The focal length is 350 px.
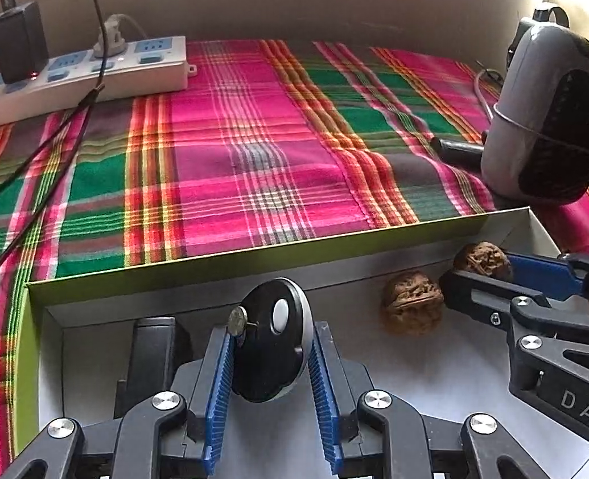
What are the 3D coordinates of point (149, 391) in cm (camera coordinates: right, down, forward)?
(-4.2, 4.5, 9.1)

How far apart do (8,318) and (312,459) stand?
0.474 feet

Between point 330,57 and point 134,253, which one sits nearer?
point 134,253

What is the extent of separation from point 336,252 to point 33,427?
0.413 ft

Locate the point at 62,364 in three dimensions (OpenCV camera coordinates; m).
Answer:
(-0.092, 0.050, 0.111)

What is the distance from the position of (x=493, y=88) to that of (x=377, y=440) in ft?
1.552

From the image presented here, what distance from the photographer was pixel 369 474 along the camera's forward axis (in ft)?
0.217

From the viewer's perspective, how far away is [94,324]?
0.125 m

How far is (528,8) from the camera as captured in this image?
0.433 metres

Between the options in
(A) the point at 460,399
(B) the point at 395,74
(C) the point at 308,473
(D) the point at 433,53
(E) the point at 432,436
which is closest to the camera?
(E) the point at 432,436

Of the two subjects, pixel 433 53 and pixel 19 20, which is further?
pixel 433 53

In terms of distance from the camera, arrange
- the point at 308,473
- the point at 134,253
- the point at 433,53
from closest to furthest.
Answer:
the point at 308,473 → the point at 134,253 → the point at 433,53

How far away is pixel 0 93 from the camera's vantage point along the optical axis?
0.653 feet

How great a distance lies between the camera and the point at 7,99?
198 millimetres

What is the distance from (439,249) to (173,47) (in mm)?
260

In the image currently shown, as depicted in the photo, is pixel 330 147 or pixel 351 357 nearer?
pixel 351 357

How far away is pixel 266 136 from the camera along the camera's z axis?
0.741 feet

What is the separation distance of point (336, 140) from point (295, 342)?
16.2cm

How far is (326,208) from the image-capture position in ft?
0.620

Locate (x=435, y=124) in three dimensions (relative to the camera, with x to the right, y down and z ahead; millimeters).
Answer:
(124, -100, 278)

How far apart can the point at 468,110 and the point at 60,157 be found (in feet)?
1.204

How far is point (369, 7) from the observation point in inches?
15.97

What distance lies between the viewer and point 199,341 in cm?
13.0
